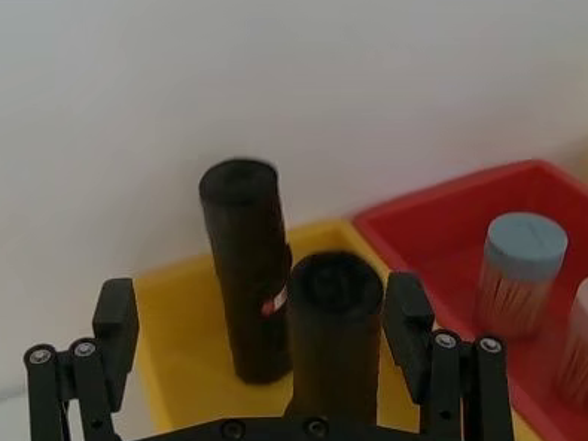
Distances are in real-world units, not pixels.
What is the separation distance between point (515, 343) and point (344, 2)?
0.270 meters

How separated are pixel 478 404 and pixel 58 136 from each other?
0.279m

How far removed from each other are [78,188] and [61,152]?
28 millimetres

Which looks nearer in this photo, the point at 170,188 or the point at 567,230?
the point at 170,188

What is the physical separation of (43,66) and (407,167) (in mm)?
282

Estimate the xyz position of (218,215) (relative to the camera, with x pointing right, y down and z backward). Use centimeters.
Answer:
(-4.3, -0.3, -32.4)

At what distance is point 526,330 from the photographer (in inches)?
17.08

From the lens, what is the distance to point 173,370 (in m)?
0.434

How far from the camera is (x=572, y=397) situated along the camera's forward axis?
387 mm

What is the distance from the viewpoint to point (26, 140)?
0.328 m

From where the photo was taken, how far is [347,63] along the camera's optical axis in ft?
1.297

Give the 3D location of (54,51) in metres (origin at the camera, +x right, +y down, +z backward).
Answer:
(-0.129, -0.091, -0.306)

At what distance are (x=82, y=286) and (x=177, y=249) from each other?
7.3 cm

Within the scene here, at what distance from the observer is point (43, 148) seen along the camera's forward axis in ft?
1.099

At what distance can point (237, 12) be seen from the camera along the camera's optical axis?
0.338 meters

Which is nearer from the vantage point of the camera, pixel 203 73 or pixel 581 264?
pixel 203 73

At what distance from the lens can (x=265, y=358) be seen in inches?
15.56

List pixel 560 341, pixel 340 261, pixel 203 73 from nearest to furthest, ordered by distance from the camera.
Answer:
pixel 340 261 → pixel 203 73 → pixel 560 341

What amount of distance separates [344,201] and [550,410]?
0.202 meters

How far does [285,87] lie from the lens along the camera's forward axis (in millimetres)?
383

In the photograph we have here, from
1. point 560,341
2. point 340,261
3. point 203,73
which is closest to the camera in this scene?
point 340,261

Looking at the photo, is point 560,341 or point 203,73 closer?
point 203,73

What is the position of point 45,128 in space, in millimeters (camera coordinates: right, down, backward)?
(-144, -53, -328)
